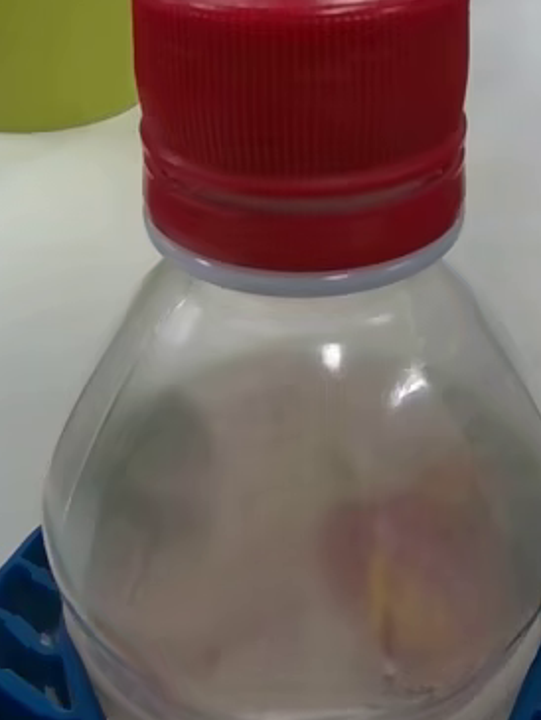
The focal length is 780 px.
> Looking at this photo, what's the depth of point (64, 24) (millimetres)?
430 mm
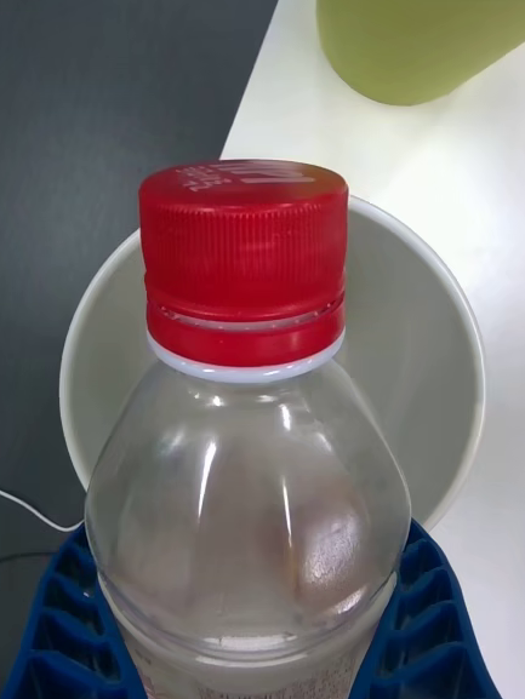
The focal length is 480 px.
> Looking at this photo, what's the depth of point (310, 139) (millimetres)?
431 mm
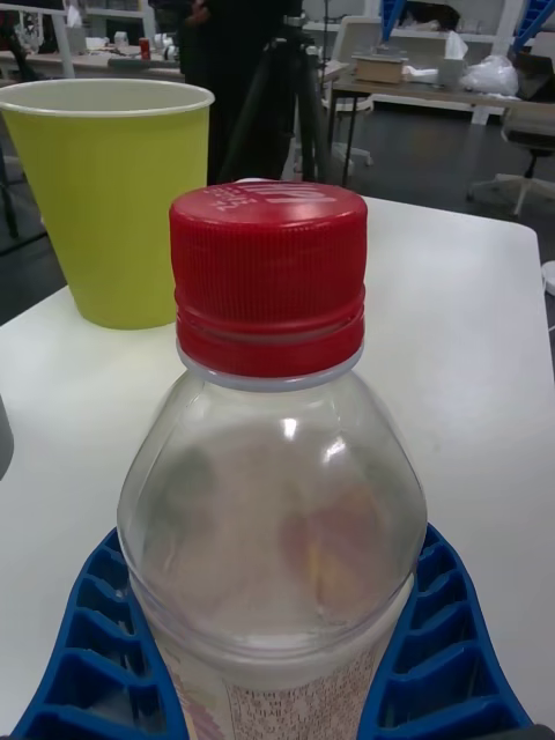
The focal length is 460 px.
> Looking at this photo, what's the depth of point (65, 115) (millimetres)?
364 mm
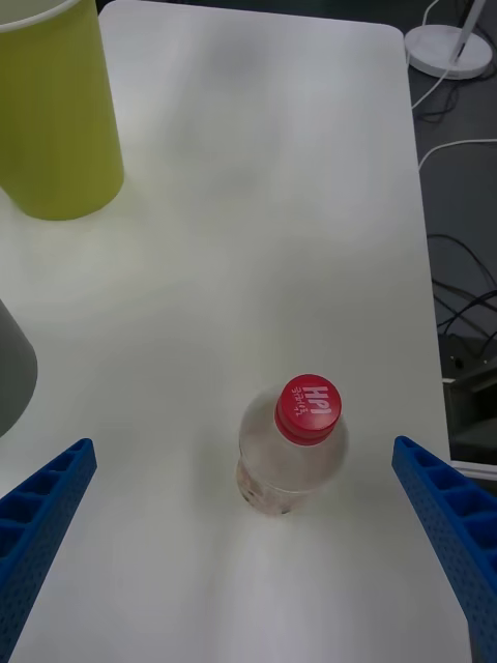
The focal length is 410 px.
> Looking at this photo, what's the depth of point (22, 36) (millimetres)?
338 mm
